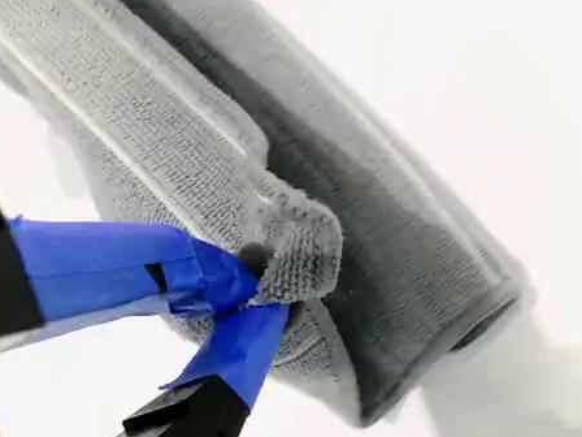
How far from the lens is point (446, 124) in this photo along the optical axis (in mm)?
184

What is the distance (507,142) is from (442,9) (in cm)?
4.5

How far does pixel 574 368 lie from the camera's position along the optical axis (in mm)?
167

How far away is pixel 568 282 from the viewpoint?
168 mm

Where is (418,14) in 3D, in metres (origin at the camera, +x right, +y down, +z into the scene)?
(0.040, -0.063, 0.182)

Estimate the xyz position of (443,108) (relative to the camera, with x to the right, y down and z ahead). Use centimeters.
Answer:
(4.8, -3.5, 18.4)

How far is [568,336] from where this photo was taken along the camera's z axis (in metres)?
0.168

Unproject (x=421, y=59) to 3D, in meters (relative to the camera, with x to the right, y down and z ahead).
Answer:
(0.041, -0.050, 0.185)

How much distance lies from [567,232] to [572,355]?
3.6cm

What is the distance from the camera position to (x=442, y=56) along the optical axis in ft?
0.596

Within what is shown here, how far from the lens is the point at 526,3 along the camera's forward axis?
16.7 centimetres

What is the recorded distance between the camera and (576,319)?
16.7 cm

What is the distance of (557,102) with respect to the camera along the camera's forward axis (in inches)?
6.52

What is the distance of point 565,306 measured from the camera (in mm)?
168
